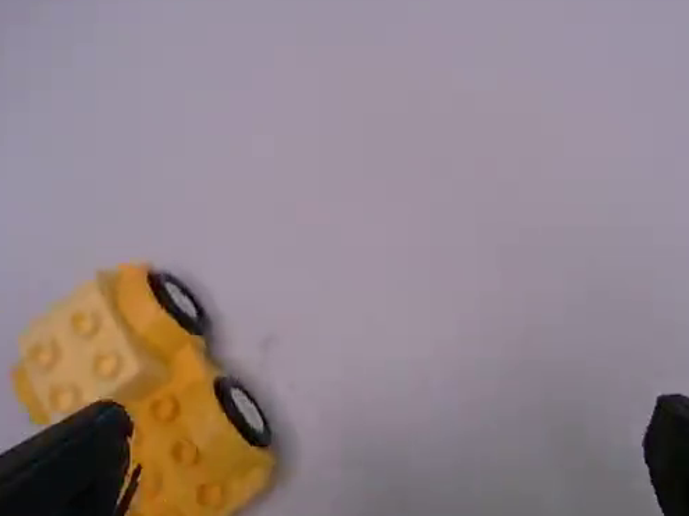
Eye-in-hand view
**Question:** Which side would I find the paler studded block seen at [88, 351] on relative to my fingers, left or right?
**Answer:** left

**Question:** After a 3cm push forward along its pointing axis, is the end effector still shy of the paler studded block seen at [88, 351]?
**Answer:** yes

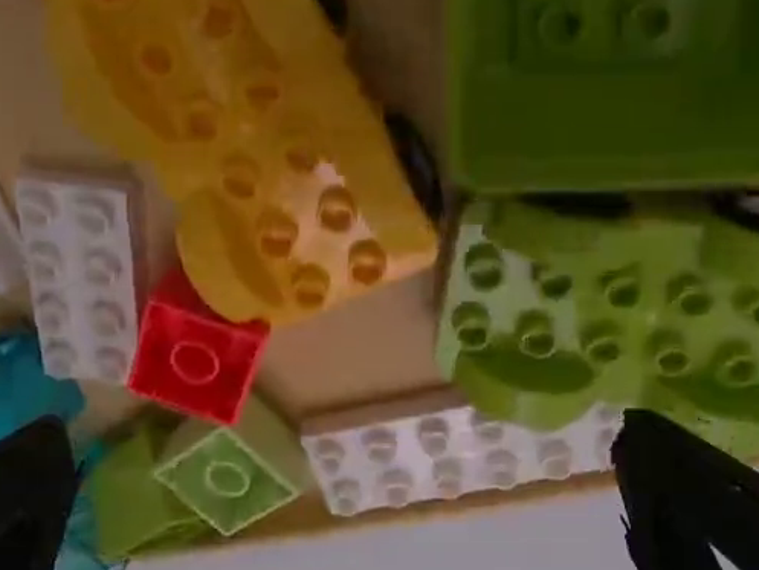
**Question:** Which side would I find the red brick on relative to my fingers, left or right?
**Answer:** left

**Question:** After a 7.5cm push forward along its pointing axis, is the end effector still shy of the red brick?
**Answer:** no

